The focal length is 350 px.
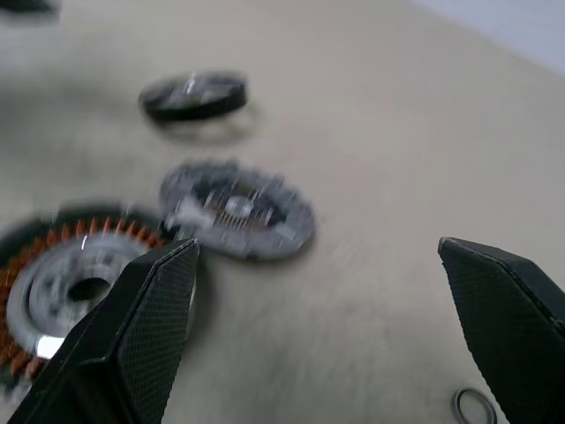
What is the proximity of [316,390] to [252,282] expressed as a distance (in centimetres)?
5.6

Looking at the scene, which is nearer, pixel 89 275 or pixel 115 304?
pixel 115 304

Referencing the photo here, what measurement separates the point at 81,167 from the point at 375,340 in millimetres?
192

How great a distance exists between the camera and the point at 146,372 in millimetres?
64

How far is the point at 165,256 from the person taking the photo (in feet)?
0.267

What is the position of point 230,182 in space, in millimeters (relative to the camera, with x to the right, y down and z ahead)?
(-28, -18, 201)

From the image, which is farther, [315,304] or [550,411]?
[315,304]

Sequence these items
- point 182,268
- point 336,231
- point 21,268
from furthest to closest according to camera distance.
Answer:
point 336,231 > point 21,268 > point 182,268

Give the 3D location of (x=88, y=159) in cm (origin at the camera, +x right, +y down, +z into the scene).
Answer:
(-11.8, -3.4, 21.6)

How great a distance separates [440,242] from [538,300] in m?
0.036

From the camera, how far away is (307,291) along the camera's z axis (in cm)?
17.4

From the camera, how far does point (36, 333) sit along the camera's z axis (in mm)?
129

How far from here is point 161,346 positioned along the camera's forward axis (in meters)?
0.071

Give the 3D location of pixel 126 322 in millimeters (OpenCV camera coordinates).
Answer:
(-27, 19, 61)

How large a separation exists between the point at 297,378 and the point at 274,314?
3.0cm

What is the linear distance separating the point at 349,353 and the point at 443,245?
0.266 feet

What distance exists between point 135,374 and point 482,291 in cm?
7.4

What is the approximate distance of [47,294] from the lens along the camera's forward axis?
14.0 centimetres

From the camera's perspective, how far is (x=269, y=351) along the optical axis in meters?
0.151

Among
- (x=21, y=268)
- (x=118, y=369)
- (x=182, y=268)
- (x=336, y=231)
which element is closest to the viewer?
(x=118, y=369)

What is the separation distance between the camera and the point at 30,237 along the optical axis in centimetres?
15.4

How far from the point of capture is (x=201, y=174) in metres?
0.203

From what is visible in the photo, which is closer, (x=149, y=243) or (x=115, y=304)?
(x=115, y=304)
